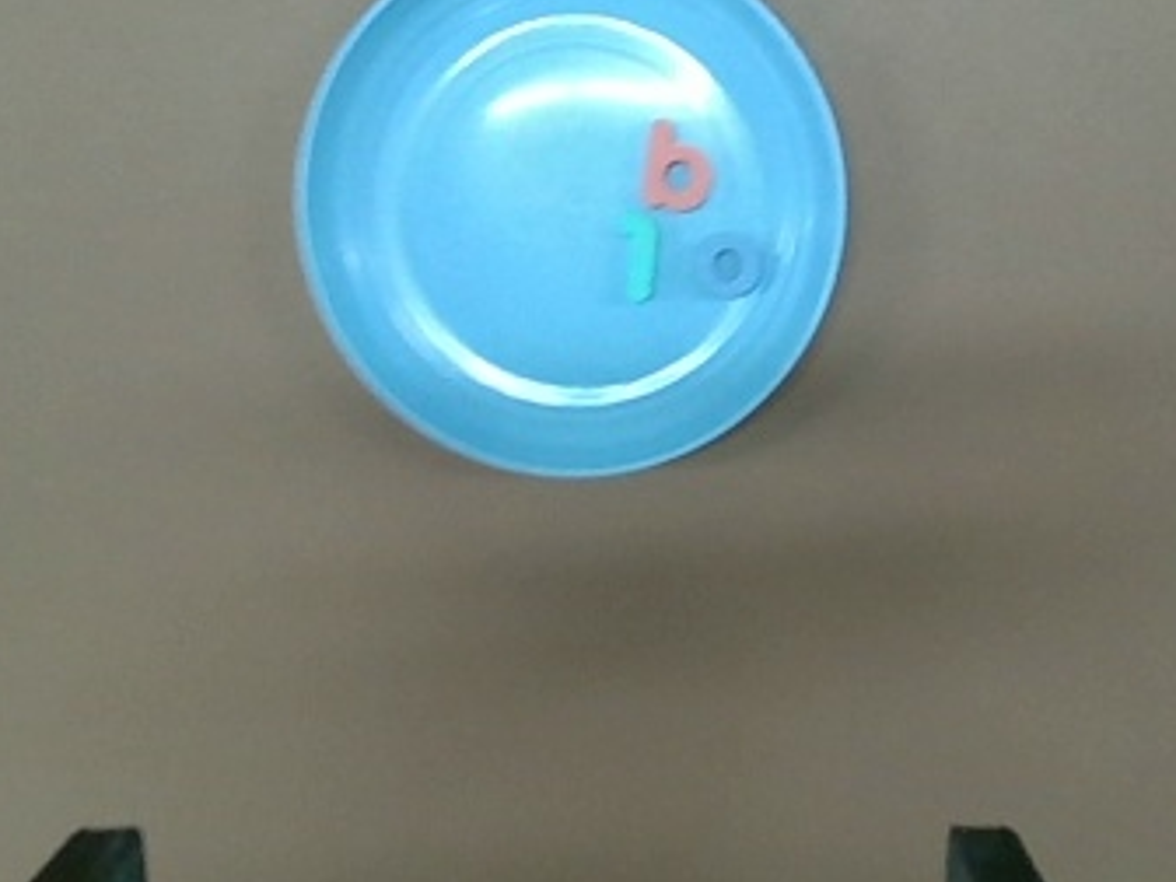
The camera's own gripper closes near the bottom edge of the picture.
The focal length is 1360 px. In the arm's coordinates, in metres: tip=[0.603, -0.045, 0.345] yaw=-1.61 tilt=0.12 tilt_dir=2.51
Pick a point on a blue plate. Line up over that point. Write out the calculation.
Blue plate: at (568, 208)
Where the gripper would land: (671, 338)
Offset right in the image ≈ -0.038 m
Offset up in the image ≈ 0.049 m
Image right, in the arm's axes = (cos(yaw), sin(yaw)) = (cos(-1.61), sin(-1.61)) = (-0.039, -0.999)
Image up, in the arm's axes = (-sin(yaw), cos(yaw)) = (0.999, -0.039)
Move = offset right × image right + offset up × image up = -0.038 × (-0.039, -0.999) + 0.049 × (0.999, -0.039) = (0.050, 0.036) m
New position = tip + move = (0.603, -0.045) + (0.050, 0.036) = (0.653, -0.009) m
Length of the move = √(0.050² + 0.036²) = 0.062 m
Already lined up (within 0.02 m)? 0.062 ≥ 0.02, so no
